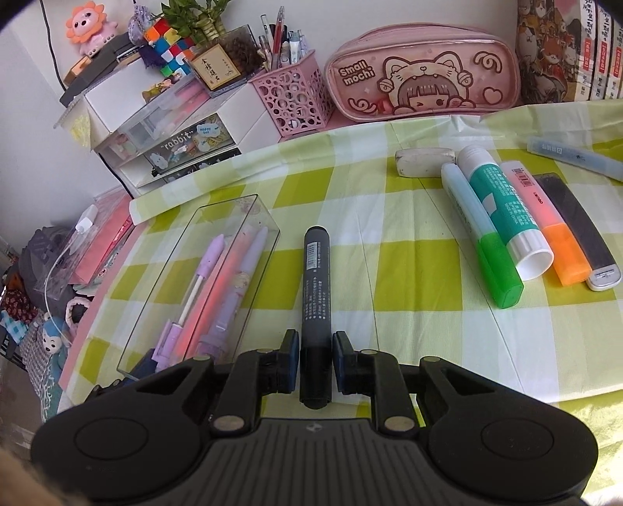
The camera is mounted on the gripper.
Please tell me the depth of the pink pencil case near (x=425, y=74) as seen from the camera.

239mm.

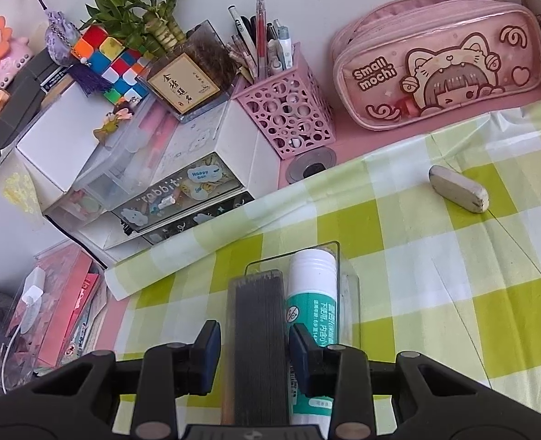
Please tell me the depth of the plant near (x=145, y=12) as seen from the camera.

288mm.

